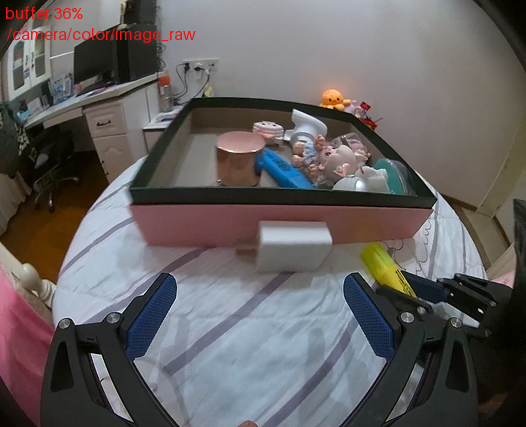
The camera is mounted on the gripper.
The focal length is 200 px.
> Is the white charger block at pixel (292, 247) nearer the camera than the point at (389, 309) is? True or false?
false
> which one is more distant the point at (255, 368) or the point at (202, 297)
the point at (202, 297)
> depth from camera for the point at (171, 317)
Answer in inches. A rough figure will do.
4 inches
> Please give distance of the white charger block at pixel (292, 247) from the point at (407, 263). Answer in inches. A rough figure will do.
5 inches
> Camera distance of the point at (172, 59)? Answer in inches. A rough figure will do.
38 inches
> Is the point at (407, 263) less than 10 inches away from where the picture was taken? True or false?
true
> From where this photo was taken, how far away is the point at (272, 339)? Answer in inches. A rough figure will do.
4 inches
